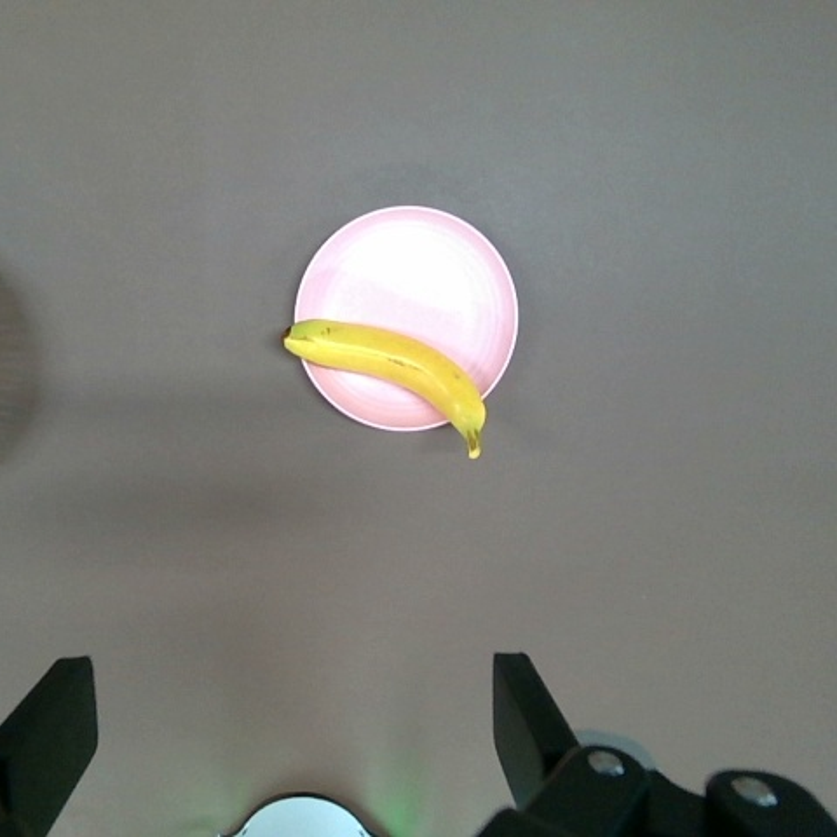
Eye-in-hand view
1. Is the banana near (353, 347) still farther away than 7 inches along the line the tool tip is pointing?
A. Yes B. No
A.
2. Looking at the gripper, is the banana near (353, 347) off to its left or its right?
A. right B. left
A.
